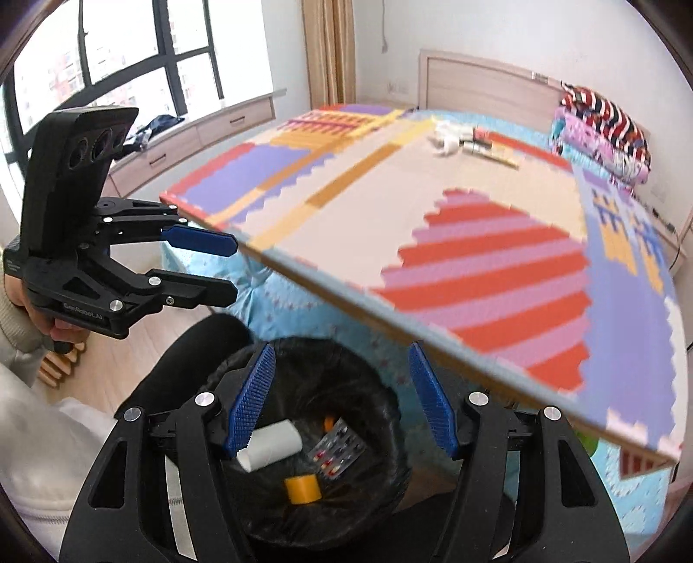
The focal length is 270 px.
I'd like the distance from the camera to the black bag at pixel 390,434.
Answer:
0.215 m.
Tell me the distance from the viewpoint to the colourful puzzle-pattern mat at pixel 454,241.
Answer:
0.220 m.
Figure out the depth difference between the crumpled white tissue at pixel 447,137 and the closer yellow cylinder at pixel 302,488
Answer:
0.043 m.
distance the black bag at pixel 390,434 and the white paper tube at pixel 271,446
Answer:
0.193 m.
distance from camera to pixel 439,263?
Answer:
0.205 m.
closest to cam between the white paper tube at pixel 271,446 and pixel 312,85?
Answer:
The white paper tube at pixel 271,446.
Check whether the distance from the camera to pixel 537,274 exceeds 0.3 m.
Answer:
Nope.
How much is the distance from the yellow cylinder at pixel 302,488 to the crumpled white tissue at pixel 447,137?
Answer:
0.540 m.
